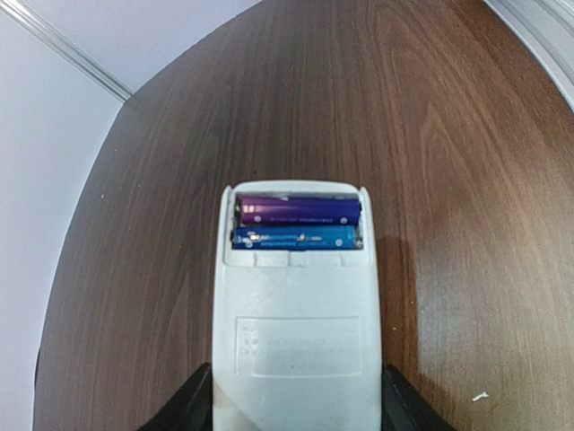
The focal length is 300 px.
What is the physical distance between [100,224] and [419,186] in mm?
407

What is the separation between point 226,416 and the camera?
3.01 inches

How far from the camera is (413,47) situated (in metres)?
0.19

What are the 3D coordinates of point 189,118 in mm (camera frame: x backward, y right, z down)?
(-332, -126, -127)

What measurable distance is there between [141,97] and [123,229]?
38.8 cm

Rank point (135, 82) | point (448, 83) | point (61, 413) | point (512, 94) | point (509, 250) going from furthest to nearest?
point (135, 82)
point (61, 413)
point (448, 83)
point (512, 94)
point (509, 250)

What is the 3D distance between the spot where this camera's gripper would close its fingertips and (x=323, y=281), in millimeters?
36

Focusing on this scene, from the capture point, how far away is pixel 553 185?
0.11 meters

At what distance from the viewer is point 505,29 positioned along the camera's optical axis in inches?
5.96

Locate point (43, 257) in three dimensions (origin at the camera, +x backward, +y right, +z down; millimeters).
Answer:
(-442, -485, 63)

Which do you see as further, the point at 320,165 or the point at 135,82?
the point at 135,82

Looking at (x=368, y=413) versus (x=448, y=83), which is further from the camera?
(x=448, y=83)

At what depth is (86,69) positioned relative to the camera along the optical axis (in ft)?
1.85

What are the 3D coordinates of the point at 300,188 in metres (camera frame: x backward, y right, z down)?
(-0.108, 0.002, -0.013)

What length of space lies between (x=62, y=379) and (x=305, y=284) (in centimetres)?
40.8

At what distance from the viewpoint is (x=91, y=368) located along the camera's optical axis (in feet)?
0.81

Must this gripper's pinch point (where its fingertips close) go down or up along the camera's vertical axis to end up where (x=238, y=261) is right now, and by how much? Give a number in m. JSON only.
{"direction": "up", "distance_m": 0.041}

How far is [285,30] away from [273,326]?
1.145ft

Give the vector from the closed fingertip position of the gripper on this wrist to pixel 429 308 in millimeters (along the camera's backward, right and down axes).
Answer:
(-27, 58, -16)

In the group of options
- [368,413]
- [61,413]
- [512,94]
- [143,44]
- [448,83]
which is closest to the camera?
[368,413]

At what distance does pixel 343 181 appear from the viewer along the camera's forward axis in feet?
0.56

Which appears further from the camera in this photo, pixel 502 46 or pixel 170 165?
pixel 170 165

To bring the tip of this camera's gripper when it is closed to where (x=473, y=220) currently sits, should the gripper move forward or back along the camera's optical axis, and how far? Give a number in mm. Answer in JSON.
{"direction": "forward", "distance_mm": 30}

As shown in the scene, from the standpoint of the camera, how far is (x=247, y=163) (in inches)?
9.03

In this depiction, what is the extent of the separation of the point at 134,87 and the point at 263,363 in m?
0.81

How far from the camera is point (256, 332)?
0.09 meters

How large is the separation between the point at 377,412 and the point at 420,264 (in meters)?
0.07
